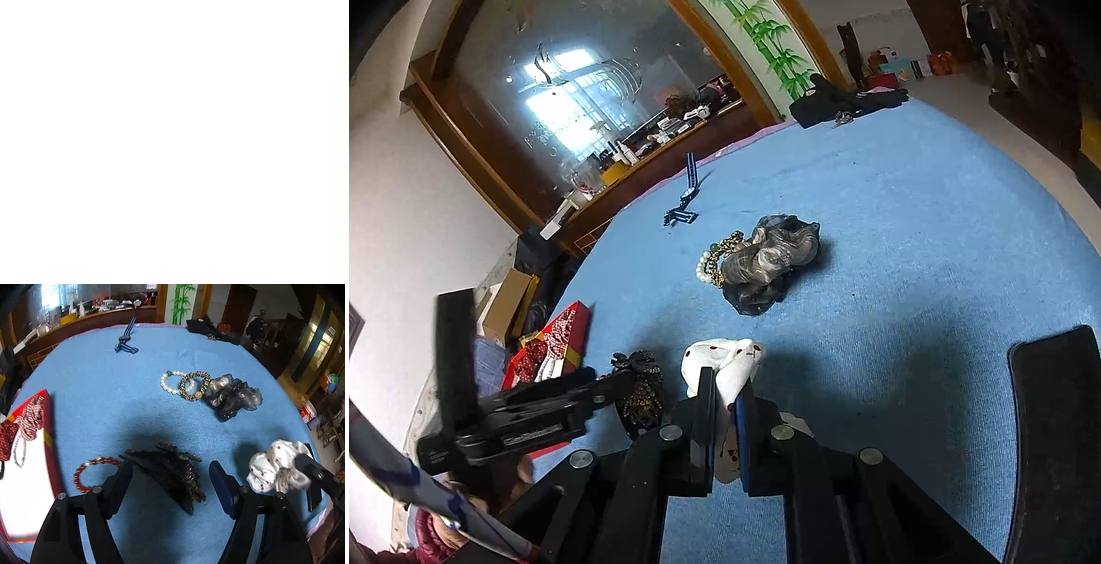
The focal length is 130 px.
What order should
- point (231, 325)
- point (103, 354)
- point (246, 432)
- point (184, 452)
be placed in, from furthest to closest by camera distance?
point (231, 325) > point (103, 354) > point (246, 432) > point (184, 452)

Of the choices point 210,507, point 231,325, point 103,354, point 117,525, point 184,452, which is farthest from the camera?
point 231,325

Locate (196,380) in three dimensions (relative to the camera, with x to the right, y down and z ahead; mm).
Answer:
(53, -99, 259)

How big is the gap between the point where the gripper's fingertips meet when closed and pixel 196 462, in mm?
50

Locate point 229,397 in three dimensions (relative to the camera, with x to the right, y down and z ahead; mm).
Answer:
(86, -45, 178)

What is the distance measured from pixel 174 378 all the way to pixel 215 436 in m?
0.141

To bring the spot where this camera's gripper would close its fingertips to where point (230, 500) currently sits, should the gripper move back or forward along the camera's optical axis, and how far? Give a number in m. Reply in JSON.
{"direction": "back", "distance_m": 0.063}

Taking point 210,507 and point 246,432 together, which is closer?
point 210,507

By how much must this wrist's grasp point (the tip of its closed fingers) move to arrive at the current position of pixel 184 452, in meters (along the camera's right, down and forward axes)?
(0.018, -0.003, 0.042)

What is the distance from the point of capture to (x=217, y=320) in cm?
290.3

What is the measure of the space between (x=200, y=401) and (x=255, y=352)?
3052mm

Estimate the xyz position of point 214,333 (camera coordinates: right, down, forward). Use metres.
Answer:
(0.186, -0.411, 0.448)

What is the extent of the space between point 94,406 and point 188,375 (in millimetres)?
173

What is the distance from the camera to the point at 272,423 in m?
0.226

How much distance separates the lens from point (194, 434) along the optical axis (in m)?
0.189

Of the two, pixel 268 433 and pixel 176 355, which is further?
pixel 176 355

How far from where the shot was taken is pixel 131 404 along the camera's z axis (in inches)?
8.11

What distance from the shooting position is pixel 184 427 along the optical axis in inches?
7.62

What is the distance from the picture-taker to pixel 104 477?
141 millimetres

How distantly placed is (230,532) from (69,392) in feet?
1.196

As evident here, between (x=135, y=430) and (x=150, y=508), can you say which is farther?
(x=135, y=430)

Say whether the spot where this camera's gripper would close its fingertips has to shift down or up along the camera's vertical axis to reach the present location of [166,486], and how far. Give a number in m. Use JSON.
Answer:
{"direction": "down", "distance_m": 0.032}

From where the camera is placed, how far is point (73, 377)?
23.4 cm

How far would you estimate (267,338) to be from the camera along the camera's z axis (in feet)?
5.986

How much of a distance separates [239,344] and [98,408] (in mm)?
625

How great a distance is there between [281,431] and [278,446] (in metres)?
0.176

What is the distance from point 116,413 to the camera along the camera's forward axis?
0.194 m
